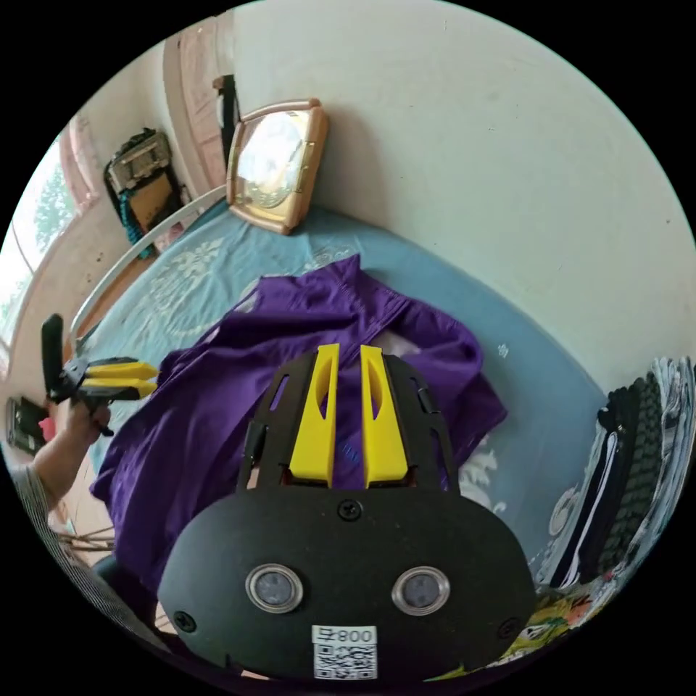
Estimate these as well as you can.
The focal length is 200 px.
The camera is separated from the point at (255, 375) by 0.319 m.
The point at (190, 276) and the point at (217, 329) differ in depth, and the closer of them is the point at (217, 329).
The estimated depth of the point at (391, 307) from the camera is 0.364 m.
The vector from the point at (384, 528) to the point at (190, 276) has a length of 0.699 m.
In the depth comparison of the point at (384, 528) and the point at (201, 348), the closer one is the point at (384, 528).
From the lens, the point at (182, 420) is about 0.272 m away.
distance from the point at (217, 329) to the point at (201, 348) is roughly 0.054 m
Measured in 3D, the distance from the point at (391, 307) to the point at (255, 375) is 0.267 m.
